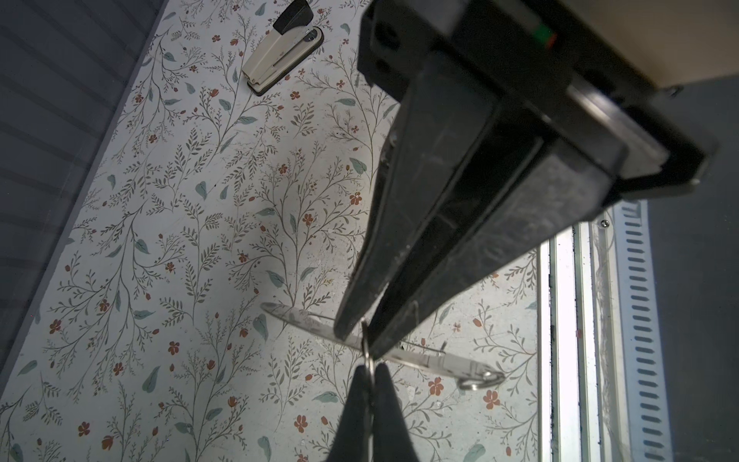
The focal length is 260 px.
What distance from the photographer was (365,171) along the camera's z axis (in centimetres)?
39.0

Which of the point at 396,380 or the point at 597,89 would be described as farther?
the point at 396,380

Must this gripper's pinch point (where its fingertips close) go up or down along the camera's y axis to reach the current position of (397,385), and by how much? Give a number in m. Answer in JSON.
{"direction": "down", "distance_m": 0.124}

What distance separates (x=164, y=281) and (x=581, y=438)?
0.561 m

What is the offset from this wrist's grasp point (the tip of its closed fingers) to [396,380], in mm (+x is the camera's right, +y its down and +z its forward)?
(34, 120, 223)

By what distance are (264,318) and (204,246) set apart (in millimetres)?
141

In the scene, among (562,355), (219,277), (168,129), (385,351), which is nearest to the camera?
(385,351)

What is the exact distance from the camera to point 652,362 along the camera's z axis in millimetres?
294

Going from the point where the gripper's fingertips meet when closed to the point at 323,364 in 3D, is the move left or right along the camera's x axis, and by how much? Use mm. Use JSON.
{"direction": "left", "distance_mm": 57}

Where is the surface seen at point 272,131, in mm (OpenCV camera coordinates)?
(-160, -152, 426)

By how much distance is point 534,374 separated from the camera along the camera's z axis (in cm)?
30.4

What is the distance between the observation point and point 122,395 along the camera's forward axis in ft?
1.131

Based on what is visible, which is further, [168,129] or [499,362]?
[168,129]

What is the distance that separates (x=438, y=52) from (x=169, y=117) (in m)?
0.557

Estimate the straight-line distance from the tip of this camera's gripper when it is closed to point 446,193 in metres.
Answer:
0.068

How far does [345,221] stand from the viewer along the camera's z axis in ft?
1.228

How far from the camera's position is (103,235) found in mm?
409

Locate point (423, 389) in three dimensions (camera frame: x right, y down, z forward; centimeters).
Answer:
(6.4, 17.8, 31.1)

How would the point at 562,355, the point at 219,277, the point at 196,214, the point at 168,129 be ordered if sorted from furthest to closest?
the point at 168,129 > the point at 196,214 > the point at 219,277 > the point at 562,355

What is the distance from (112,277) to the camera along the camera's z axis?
389 millimetres

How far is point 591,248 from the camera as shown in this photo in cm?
33.0

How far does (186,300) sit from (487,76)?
44.0 cm

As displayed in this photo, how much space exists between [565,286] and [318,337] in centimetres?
31.9

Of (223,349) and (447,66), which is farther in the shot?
(223,349)

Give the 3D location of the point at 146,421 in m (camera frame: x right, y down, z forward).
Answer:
(-0.288, 0.229, 0.334)

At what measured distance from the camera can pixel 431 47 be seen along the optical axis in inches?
2.54

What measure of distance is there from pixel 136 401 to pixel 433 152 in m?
0.482
